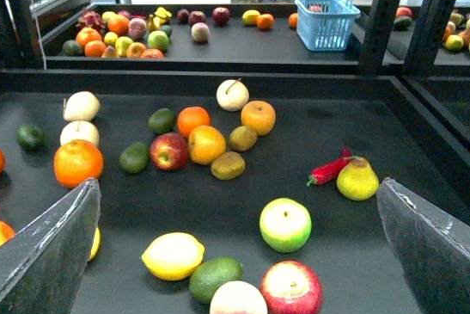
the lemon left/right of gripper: Left
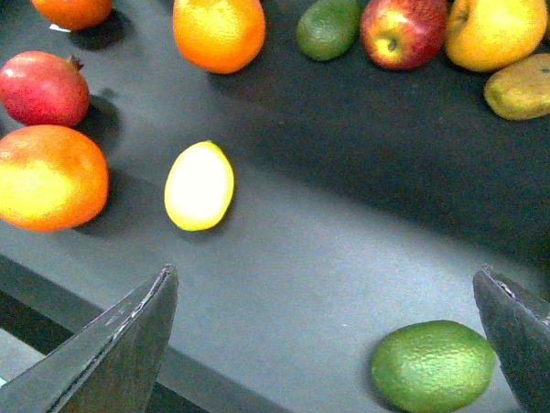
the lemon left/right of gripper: Left
